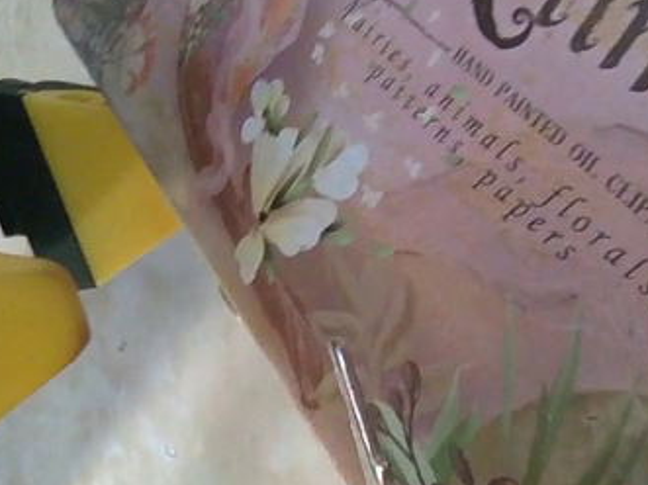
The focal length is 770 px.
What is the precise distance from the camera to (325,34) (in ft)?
0.430

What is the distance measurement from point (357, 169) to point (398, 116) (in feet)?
0.034

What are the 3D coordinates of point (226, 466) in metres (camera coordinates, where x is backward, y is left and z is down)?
(-0.267, 0.033, 0.077)

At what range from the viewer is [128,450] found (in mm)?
313

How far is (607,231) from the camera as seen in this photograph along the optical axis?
87 mm

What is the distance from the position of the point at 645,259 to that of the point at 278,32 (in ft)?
0.268

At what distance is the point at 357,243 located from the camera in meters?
0.117

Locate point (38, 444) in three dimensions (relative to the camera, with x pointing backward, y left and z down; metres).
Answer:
(-0.370, 0.133, 0.095)

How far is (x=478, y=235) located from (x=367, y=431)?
33 millimetres

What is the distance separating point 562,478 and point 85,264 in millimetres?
179

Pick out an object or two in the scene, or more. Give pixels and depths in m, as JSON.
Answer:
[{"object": "key", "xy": [365, 421], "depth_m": 0.110}]

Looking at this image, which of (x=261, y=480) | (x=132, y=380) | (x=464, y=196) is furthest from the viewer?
(x=132, y=380)

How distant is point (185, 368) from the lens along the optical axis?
0.294m

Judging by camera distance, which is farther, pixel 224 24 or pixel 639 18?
pixel 224 24

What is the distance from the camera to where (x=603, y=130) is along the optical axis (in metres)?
0.090

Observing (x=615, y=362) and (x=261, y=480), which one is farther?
(x=261, y=480)

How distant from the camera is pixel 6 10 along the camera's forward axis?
485 mm

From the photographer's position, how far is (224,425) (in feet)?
0.891
